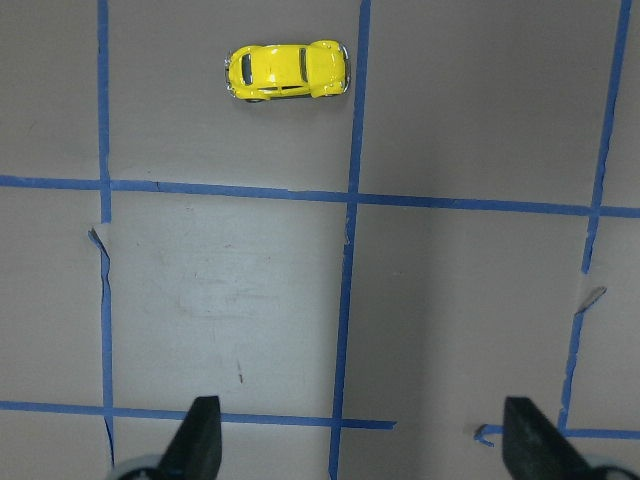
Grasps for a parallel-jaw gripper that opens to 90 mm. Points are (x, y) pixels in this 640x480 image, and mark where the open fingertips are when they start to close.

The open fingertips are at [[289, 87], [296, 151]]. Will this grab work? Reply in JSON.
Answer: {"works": false, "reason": "finger_hits_object"}

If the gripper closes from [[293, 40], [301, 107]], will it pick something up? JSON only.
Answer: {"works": true}

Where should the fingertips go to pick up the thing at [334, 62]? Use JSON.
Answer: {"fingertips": [[286, 38], [290, 108]]}

